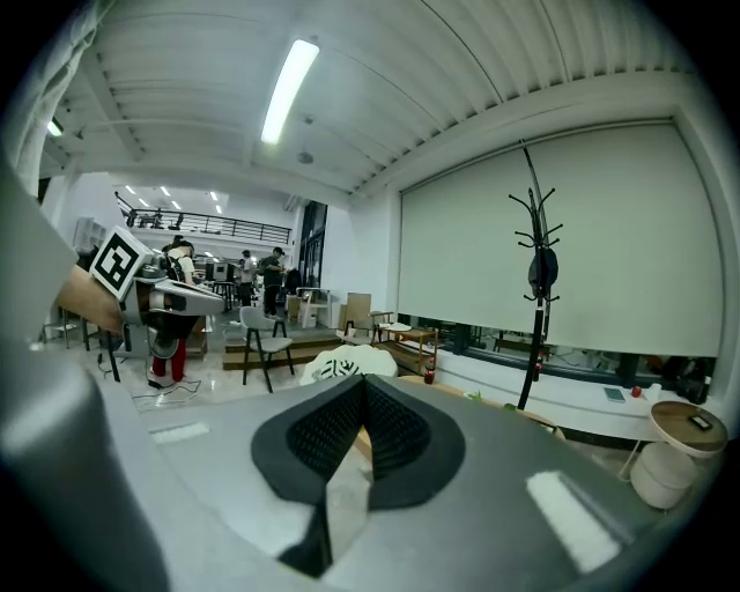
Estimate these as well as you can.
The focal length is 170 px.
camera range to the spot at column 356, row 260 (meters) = 2.90
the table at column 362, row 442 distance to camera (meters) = 0.58
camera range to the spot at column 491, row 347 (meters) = 1.63
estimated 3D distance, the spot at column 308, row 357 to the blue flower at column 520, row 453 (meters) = no blue flower visible
